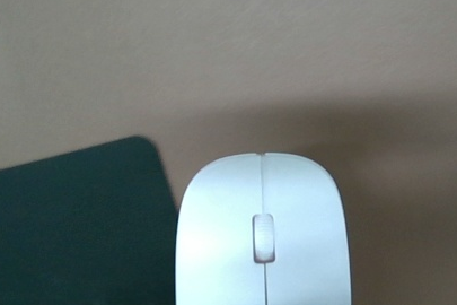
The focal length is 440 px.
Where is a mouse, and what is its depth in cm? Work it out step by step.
Location: (264, 275)
Edges: (176, 291), (350, 291)
Size in pixels = 350 − 176 = 174 px
Physical size ≈ 5.6 cm
Depth = focal length × physical size / size in pixels = 440 × 5.6 / 174 = 14.2 cm
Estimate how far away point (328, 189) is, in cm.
14.8
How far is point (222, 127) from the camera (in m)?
0.223
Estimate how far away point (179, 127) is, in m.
0.224
